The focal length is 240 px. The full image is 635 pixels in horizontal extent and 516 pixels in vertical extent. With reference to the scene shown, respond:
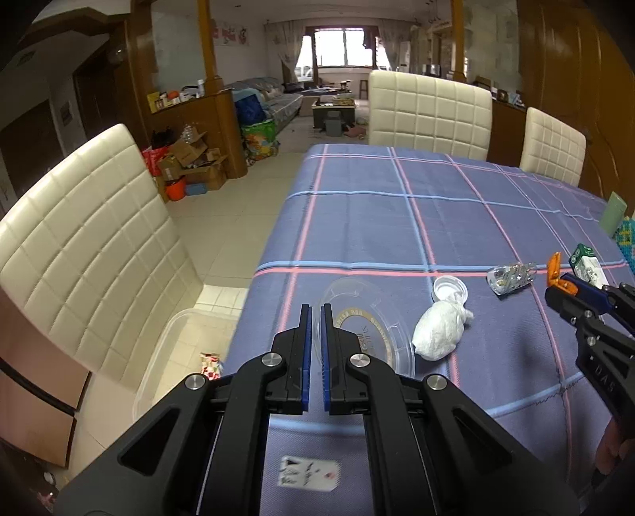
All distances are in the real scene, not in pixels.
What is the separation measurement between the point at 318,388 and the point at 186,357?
48.3 cm

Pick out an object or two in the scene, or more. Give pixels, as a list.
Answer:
- clear plastic lid (369,330)

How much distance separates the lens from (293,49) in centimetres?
413.4

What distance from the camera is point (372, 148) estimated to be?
53.7cm

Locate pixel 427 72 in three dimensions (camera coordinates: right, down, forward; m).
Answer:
(2.045, -3.377, 3.246)

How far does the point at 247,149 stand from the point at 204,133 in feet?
2.007

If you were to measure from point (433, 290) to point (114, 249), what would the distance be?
0.525m

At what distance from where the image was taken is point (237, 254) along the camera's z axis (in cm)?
146.1

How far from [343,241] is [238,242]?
1.346 m

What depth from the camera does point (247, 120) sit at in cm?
228.5

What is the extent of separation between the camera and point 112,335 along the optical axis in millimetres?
330

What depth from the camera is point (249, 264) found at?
4.574ft

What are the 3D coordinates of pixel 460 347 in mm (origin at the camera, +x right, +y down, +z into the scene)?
(135, 87, 190)

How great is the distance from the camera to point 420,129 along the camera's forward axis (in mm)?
603

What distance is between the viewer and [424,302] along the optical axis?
0.759 feet

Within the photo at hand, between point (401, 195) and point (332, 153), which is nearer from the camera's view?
point (401, 195)

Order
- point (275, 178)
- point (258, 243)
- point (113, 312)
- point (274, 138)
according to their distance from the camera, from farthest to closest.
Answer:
point (274, 138), point (275, 178), point (258, 243), point (113, 312)

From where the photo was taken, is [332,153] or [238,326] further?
[332,153]
